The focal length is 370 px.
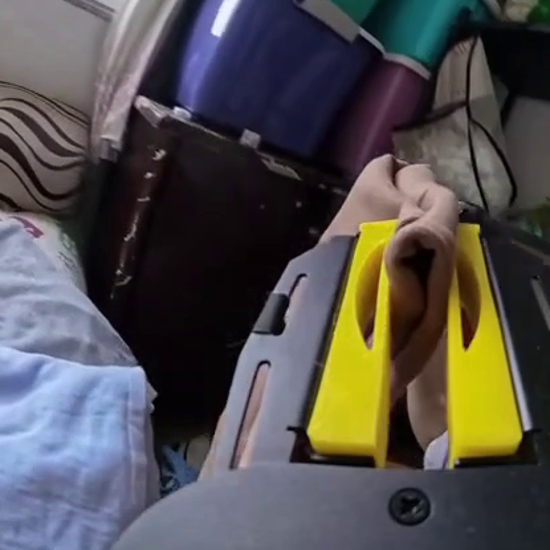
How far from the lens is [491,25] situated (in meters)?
0.67

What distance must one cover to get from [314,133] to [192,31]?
43.1cm

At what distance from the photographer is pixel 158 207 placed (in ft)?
2.46

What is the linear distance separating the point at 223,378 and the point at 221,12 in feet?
2.80

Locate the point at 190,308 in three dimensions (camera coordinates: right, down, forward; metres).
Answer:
(-0.197, 0.077, 0.883)

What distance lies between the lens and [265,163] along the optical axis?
0.80 meters

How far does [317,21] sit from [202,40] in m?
0.28

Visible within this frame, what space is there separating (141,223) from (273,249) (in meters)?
0.32

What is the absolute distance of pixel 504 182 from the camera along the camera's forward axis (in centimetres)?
66.4

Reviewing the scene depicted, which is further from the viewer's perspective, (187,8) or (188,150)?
(187,8)

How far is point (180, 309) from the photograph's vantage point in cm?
87.3

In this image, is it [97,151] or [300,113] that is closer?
[300,113]

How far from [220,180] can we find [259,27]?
32.8 cm

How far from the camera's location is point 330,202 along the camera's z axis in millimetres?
918

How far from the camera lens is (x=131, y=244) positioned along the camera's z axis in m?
0.76

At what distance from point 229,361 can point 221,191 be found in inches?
16.27

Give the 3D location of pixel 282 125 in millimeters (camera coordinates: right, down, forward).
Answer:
(5, -337, 823)

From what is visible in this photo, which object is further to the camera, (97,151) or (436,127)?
(97,151)

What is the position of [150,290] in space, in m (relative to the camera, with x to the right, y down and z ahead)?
(-0.273, 0.039, 0.827)

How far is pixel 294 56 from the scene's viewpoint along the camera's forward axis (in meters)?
0.74

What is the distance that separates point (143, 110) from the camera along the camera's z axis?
78.8 cm
